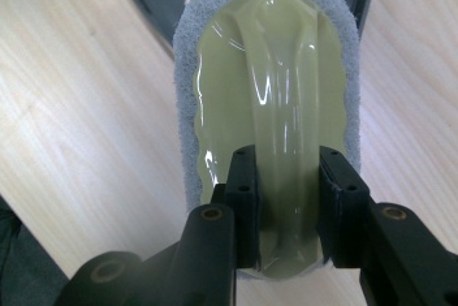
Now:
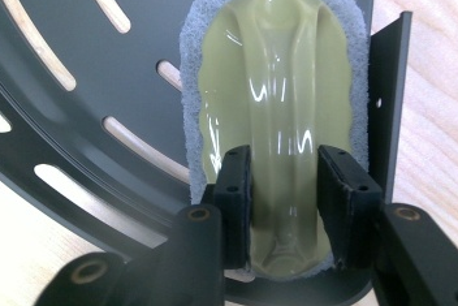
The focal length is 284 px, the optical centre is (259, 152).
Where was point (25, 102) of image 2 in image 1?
out of view
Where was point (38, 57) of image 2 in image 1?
out of view
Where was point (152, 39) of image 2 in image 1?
out of view
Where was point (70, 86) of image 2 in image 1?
out of view
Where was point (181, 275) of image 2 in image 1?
on the gripper
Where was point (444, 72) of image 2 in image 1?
[404, 15]
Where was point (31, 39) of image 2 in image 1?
out of view
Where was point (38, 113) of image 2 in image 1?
out of view
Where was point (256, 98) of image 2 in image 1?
moved
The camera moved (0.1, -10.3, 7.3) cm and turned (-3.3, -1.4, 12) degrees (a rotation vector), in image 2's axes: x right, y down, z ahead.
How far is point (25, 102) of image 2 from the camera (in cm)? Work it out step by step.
Same point in image 1: out of view, so can't triangulate
Depth by eye: about 14.2 cm
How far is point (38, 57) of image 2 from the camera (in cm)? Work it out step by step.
Same point in image 1: out of view, so can't triangulate
Depth by eye: about 14.0 cm
